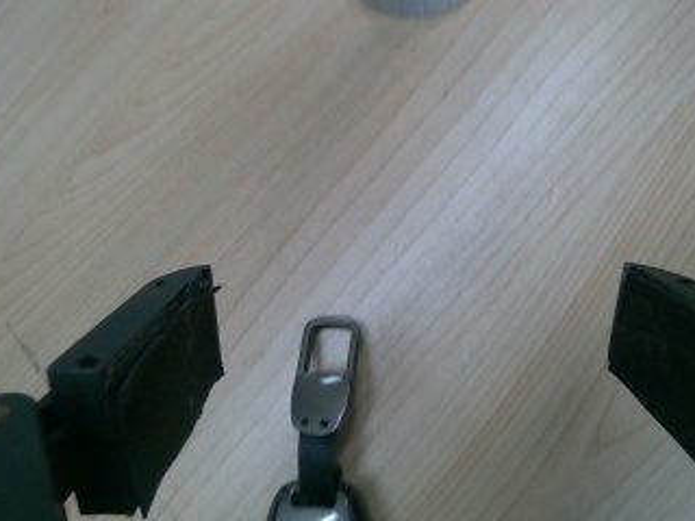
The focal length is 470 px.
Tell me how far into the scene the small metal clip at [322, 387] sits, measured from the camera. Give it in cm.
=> 16 centimetres
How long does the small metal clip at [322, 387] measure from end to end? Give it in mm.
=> 44 millimetres
